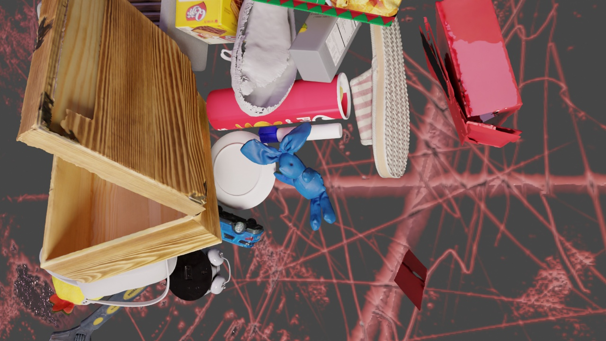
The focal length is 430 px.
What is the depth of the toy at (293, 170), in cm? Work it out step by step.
Opposite edges: (285, 135), (316, 230)
Real size across the view ≈ 15.4 cm
Size in the image = sqrt((316 - 285)^2 + (230 - 135)^2) = 100 px
Depth = focal length * real size / size in the image = 430 * 15.4 / 100 = 66.2 cm
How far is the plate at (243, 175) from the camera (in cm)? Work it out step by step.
Opposite edges: (243, 131), (243, 209)
Real size across the view ≈ 13.4 cm
Size in the image = 209 - 131 = 78 px
Depth = focal length * real size / size in the image = 430 * 13.4 / 78 = 73.9 cm
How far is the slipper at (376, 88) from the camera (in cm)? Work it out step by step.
Opposite edges: (371, 24), (389, 177)
Real size across the view ≈ 21.9 cm
Size in the image = sqrt((389 - 371)^2 + (177 - 24)^2) = 154 px
Depth = focal length * real size / size in the image = 430 * 21.9 / 154 = 61.1 cm
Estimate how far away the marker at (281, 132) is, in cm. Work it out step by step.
Opposite edges: (258, 135), (342, 130)
Real size across the view ≈ 13.4 cm
Size in the image = sqrt((342 - 258)^2 + (135 - 130)^2) = 84 px
Depth = focal length * real size / size in the image = 430 * 13.4 / 84 = 68.6 cm
